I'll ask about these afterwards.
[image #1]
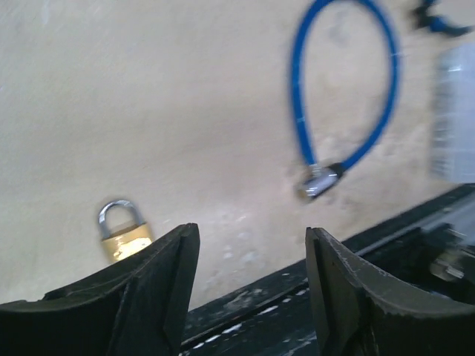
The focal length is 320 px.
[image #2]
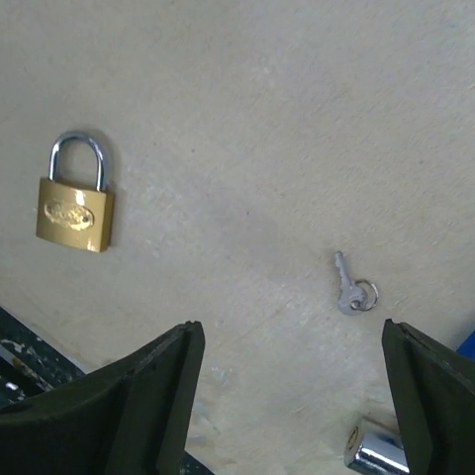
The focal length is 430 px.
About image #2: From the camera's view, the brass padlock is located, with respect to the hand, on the left.
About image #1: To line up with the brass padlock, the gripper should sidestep left.
